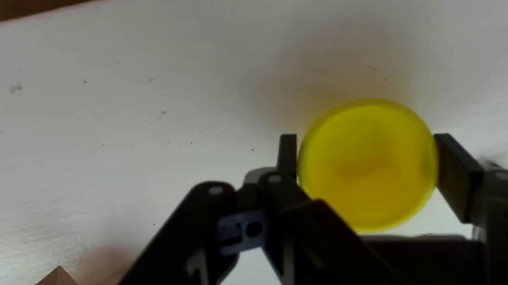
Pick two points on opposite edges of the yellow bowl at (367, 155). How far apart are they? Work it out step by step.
Physical span ≈ 5.7 cm
Edges: (317, 121), (426, 202)
Span in the image = √((426 - 317)² + (202 - 121)²) = 136 px
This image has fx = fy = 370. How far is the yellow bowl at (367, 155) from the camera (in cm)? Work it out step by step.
Distance = focal length × physical span / span in the image = 370 × 5.7 / 136 = 15.5 cm
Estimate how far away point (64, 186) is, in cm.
19.0
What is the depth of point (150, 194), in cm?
19.1
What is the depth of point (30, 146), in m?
0.18
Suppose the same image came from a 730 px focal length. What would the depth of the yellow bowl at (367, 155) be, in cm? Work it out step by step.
Distance = focal length × physical span / span in the image = 730 × 5.7 / 136 = 30.6 cm
